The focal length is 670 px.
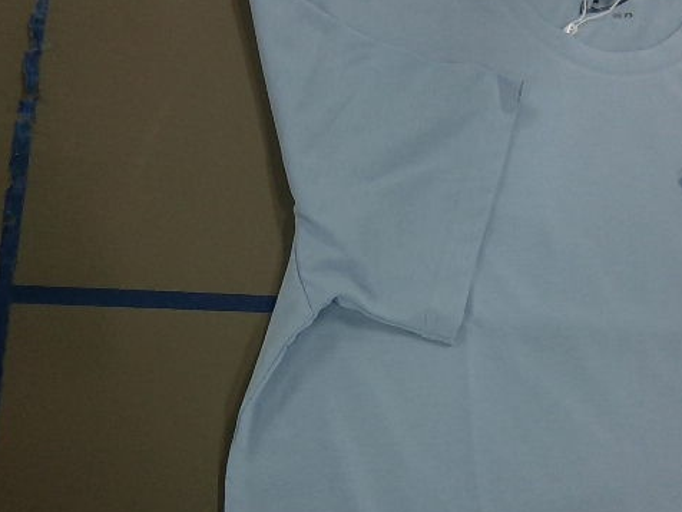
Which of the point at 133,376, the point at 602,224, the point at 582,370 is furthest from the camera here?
the point at 602,224

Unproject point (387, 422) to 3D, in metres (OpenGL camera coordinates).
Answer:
(0.026, -0.092, -0.366)

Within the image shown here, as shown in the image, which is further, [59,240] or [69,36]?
[69,36]

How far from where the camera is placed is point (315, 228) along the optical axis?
386mm

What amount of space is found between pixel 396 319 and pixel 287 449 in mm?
96

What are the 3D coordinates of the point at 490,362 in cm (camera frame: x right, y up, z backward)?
(8.7, -6.2, -38.8)

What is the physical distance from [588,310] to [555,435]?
0.079 meters

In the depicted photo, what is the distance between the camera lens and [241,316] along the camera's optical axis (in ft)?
1.208

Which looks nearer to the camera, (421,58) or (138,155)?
(138,155)

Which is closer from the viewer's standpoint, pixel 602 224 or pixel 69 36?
pixel 69 36

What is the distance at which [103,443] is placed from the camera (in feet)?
1.094

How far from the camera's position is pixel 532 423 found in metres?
0.383

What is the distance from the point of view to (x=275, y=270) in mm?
381

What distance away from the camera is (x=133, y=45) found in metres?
0.401

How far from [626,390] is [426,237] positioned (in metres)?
0.150

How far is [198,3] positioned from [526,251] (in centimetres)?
25.5

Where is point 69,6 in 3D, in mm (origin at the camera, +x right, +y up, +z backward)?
(-162, 149, -398)

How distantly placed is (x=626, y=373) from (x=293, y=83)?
268 mm

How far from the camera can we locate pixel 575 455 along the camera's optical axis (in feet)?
1.258

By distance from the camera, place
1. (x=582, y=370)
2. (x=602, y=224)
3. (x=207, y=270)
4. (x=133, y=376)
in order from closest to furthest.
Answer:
(x=133, y=376) < (x=207, y=270) < (x=582, y=370) < (x=602, y=224)

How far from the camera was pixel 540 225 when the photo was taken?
1.388 feet

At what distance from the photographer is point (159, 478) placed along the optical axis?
0.334m

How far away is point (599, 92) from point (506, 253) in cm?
14.1
